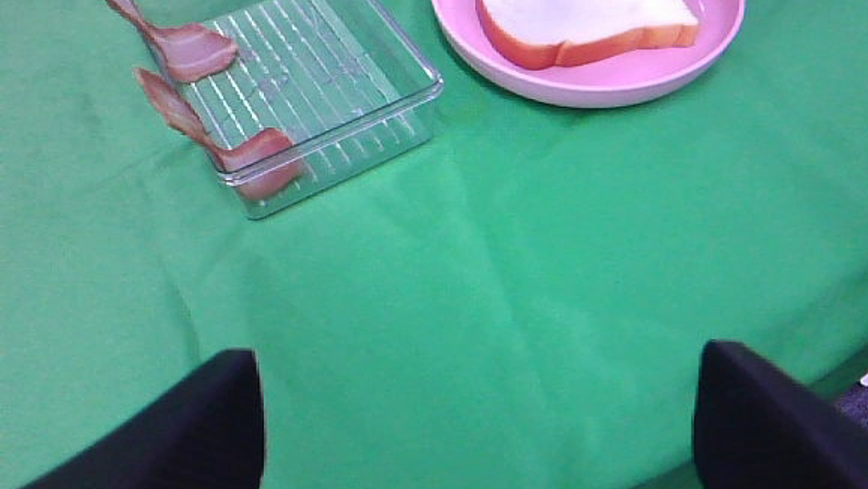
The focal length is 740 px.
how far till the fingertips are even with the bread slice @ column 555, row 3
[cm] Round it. ~40 cm.
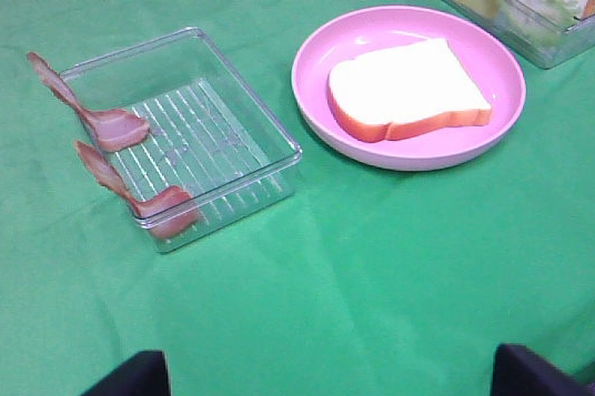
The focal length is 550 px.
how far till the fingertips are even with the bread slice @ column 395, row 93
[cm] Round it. ~40 cm.
